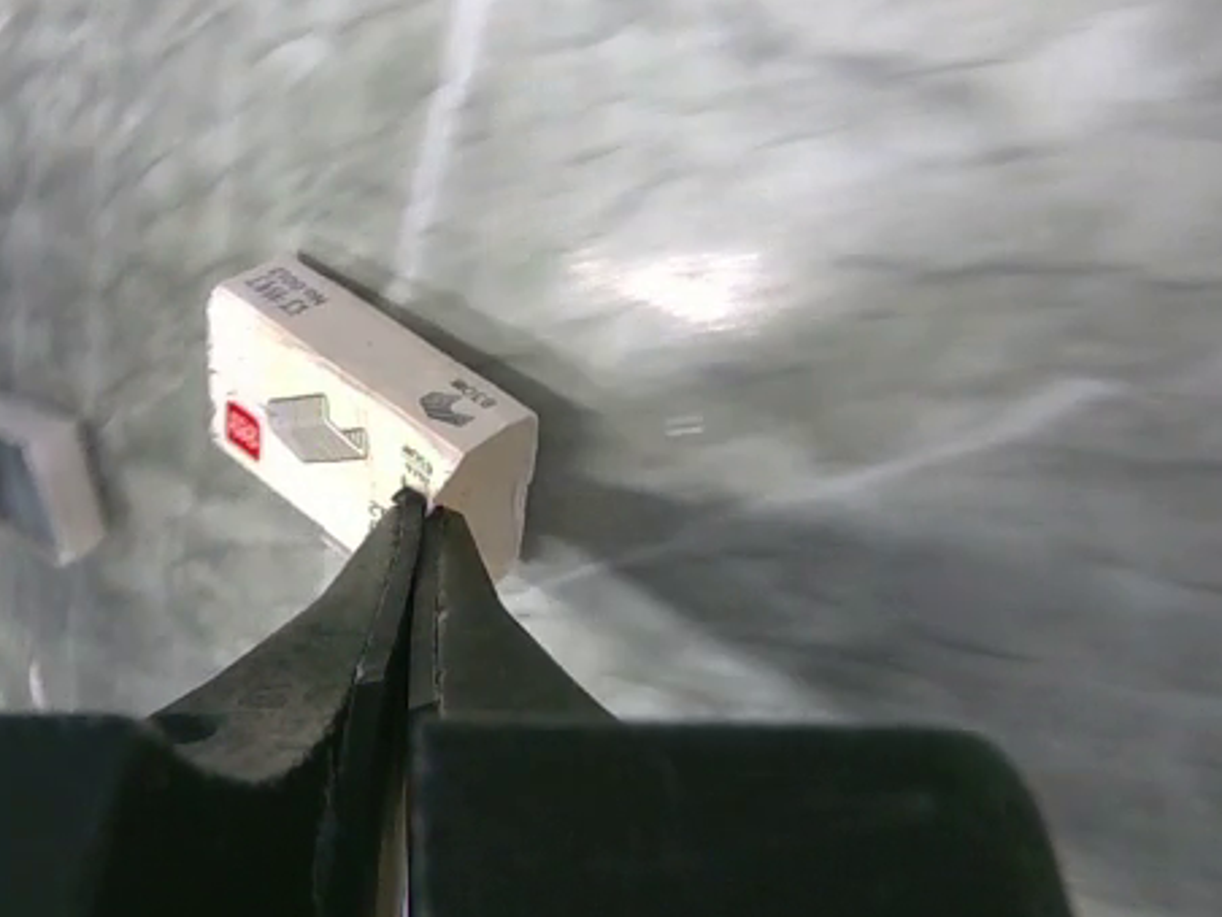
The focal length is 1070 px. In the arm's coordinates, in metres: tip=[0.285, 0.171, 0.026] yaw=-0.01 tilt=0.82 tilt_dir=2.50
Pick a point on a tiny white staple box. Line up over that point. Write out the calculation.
Tiny white staple box: at (339, 404)
Spot straight below the gripper: (497, 490)
Gap right in the picture: about -0.014 m
Gap up in the picture: about 0.016 m
Picture right, in the arm's axes = (cos(yaw), sin(yaw)) = (cos(-0.01), sin(-0.01)) = (1.000, -0.010)
Picture up, in the arm's axes = (-sin(yaw), cos(yaw)) = (0.010, 1.000)
Move = gap right * picture right + gap up * picture up = -0.014 * (1.000, -0.010) + 0.016 * (0.010, 1.000) = (-0.014, 0.016) m
New position = tip + move = (0.285, 0.171) + (-0.014, 0.016) = (0.271, 0.187) m
Distance to move = sqrt((-0.014)^2 + 0.016^2) = 0.021 m
Lined up before the move (within 0.02 m)? 0.021 >= 0.02, so no
